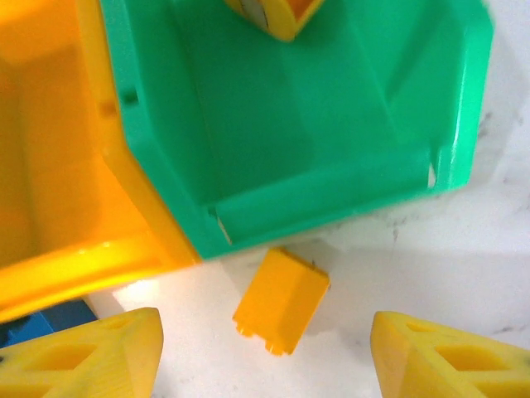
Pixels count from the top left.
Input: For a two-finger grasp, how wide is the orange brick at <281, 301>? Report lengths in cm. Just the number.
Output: 3.1
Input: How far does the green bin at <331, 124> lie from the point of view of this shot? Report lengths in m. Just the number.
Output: 0.180
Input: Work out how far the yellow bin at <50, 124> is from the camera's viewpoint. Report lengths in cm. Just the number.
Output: 21.1
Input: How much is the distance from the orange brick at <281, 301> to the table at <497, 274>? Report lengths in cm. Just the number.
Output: 11.1
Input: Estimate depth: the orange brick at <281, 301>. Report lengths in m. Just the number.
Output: 0.148
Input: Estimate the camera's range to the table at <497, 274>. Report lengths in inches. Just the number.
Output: 6.4
